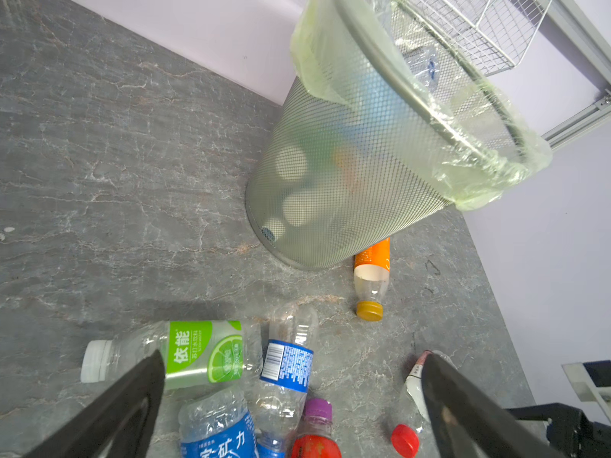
### Is the sign of range_to(the small red-labelled bottle at <315, 444>) minus range_to(the orange bottle at <371, 274>) positive or negative?
negative

### If fog creeps into the image from the top edge, which of the small red-labelled bottle at <315, 444> or the orange bottle at <371, 274> is swallowed first?
the orange bottle

